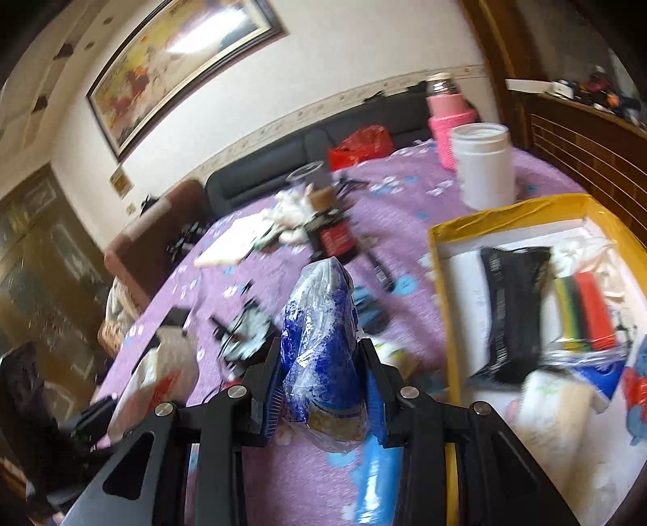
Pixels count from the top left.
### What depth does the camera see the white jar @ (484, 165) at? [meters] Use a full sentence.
The distance between the lens and the white jar @ (484, 165) is 0.227 m.

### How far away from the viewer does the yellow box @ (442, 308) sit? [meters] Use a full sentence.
In camera coordinates, the yellow box @ (442, 308) has a depth of 0.160 m.

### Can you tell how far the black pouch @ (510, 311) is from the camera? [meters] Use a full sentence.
Along the camera's viewing axis, the black pouch @ (510, 311) is 0.132 m out.

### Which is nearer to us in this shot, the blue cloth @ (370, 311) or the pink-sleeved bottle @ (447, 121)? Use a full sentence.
Between the blue cloth @ (370, 311) and the pink-sleeved bottle @ (447, 121), the one that comes first in depth is the blue cloth.

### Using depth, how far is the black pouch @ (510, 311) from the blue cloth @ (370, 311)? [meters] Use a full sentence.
From the black pouch @ (510, 311) to the blue cloth @ (370, 311) it is 0.117 m.

